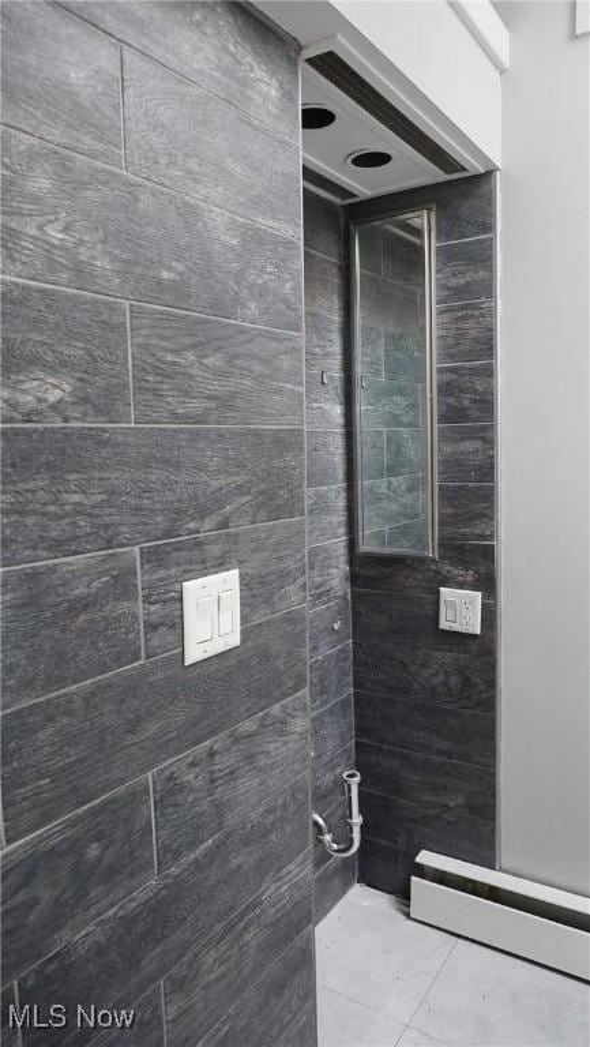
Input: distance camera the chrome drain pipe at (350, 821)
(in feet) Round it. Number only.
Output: 7
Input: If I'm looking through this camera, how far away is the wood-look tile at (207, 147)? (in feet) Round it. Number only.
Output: 4
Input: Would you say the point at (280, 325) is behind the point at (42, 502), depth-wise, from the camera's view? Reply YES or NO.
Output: YES.
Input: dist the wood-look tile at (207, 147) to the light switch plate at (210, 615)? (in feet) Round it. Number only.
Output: 2
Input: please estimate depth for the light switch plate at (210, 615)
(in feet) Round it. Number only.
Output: 4
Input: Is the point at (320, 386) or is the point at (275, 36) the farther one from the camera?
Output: point at (320, 386)
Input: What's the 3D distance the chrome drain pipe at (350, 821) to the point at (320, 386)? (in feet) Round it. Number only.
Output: 3
